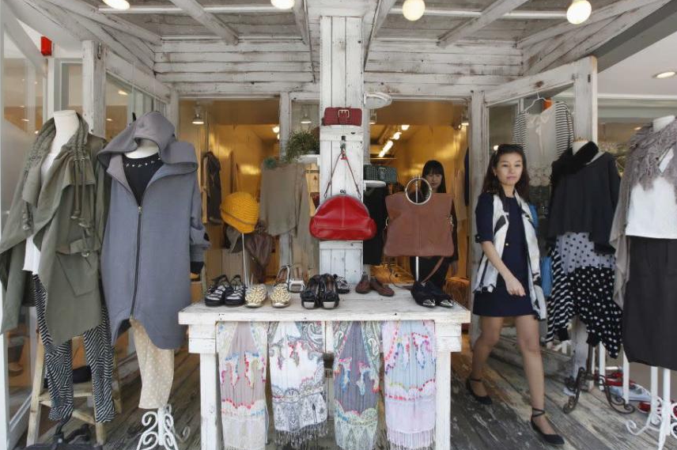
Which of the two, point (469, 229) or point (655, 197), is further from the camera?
point (469, 229)

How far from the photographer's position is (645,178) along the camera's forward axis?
2070mm

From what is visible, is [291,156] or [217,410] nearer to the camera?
[217,410]

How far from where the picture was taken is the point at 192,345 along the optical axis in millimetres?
1865

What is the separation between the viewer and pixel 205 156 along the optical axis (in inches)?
167

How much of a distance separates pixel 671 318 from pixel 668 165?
0.84 m

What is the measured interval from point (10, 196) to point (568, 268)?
3787 millimetres

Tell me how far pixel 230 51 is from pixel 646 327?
163 inches

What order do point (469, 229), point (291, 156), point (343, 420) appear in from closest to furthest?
1. point (343, 420)
2. point (291, 156)
3. point (469, 229)

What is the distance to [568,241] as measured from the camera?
2.72 metres

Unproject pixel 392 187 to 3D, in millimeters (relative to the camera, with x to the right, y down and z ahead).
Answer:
(1082, -737, 7243)

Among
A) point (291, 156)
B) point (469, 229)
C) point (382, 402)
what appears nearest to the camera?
point (382, 402)

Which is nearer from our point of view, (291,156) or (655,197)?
(655,197)

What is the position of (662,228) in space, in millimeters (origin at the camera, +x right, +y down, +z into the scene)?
(1764, 18, 1974)

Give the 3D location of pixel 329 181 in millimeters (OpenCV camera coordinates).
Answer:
(-63, -304, 2556)

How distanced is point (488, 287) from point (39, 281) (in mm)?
2688

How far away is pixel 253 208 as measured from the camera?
353cm

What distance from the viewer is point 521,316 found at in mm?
2303

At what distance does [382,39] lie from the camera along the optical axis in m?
3.80

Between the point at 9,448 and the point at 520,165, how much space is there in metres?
3.55

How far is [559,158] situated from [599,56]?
119cm

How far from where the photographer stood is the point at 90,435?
90.9 inches

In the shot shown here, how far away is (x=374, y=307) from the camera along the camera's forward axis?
196 cm
